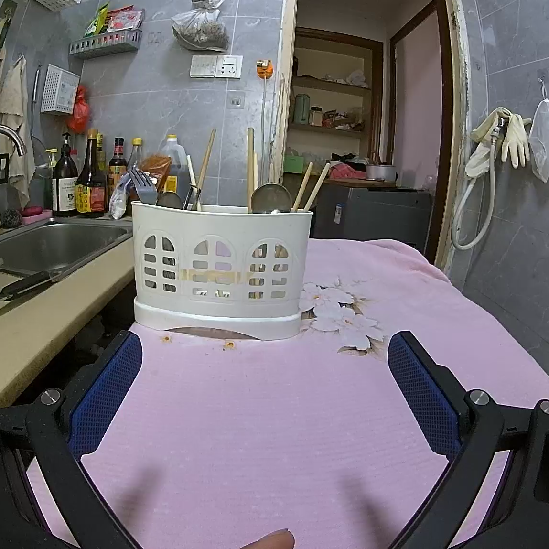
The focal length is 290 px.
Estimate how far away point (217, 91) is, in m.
0.856
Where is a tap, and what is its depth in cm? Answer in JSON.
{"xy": [20, 142], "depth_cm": 41.6}
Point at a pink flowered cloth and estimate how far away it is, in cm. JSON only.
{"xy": [232, 442], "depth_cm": 16.1}
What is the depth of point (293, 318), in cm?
29.9
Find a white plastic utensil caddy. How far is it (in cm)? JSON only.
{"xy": [219, 267], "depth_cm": 27.0}
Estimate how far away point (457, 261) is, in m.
0.997
